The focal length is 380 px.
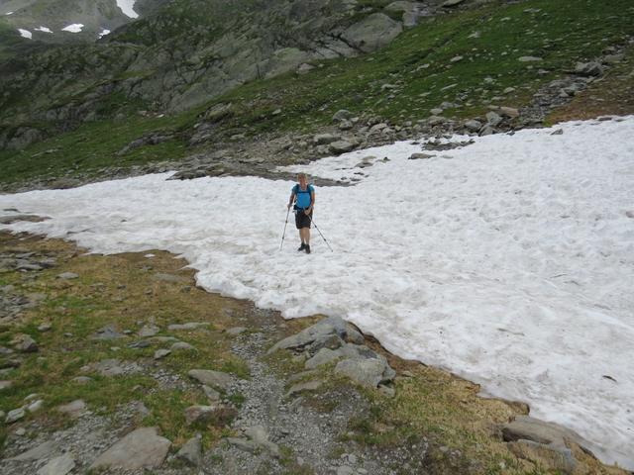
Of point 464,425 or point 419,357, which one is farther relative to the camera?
point 419,357

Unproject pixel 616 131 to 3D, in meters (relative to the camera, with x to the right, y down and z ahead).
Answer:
(16.33, -5.80, 20.48)

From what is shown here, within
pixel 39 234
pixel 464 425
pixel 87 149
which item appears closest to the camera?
pixel 464 425

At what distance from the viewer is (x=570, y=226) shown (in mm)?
13883

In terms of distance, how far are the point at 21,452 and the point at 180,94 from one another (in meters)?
81.1

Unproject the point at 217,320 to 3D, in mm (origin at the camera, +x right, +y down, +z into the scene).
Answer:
(-2811, 2336, 10617)

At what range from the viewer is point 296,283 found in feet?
40.2

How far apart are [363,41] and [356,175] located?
4581 cm

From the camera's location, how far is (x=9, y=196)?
31.5 metres

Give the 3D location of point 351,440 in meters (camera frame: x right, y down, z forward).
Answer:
(0.54, 3.21, 5.93)

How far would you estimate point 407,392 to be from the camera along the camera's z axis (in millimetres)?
7082

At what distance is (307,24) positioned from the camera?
69.0 metres

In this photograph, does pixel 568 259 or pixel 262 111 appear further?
pixel 262 111

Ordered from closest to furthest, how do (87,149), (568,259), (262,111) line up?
(568,259) < (262,111) < (87,149)

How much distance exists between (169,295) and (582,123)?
2533 centimetres

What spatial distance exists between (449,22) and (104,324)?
209 feet

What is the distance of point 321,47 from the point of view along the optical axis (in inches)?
2532

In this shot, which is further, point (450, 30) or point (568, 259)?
point (450, 30)

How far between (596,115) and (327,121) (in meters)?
22.9

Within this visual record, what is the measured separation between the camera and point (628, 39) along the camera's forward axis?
34.0 metres

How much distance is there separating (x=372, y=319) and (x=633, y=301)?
23.6ft

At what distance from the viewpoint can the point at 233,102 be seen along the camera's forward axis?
5419cm

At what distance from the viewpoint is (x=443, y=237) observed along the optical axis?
50.3ft
